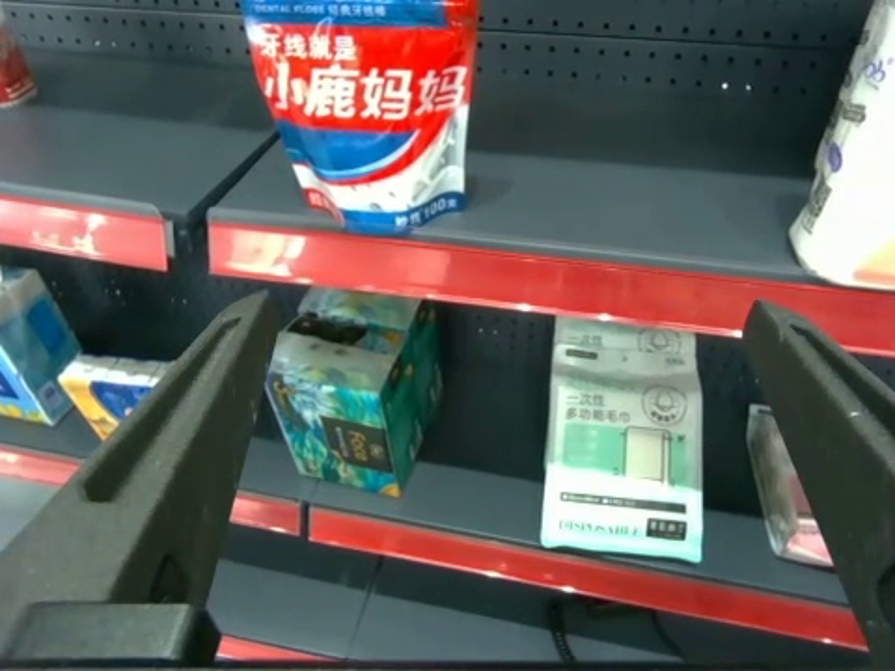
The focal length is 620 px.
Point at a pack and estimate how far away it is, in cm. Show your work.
Pixel: (364, 64)
Opposite edges: (275, 116), (467, 116)
Span in the image = 467 - 275 = 192 px
True span: about 12.1 cm
Distance from the camera = focal length * true span / span in the image = 620 * 12.1 / 192 = 39.1 cm
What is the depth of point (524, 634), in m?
0.89
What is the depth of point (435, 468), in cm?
71.8
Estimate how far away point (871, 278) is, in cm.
37.3
